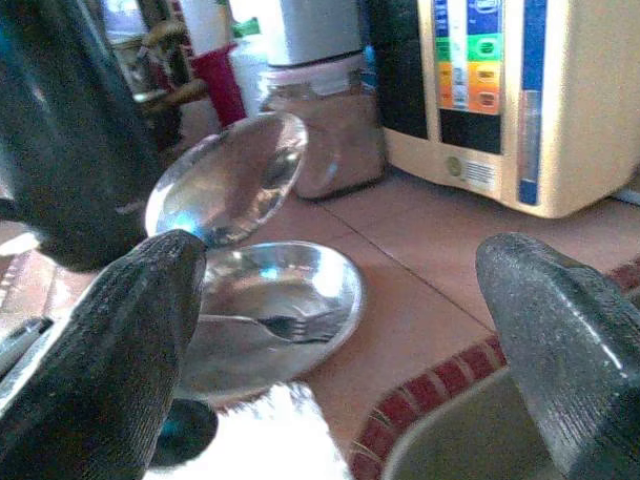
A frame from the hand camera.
From the viewpoint of this photo, the spot at pixel (416, 16) is 14 inches away.
Behind the spot at pixel (534, 246), at a greater camera distance, sits the fork at pixel (279, 326), by 8 inches.
The photo places the spot at pixel (292, 440) at a depth of 7 inches.
From the lens, the spot at pixel (487, 294) is about 4 inches away.
The camera's distance to the spot at pixel (363, 241) comes out to 15 inches.
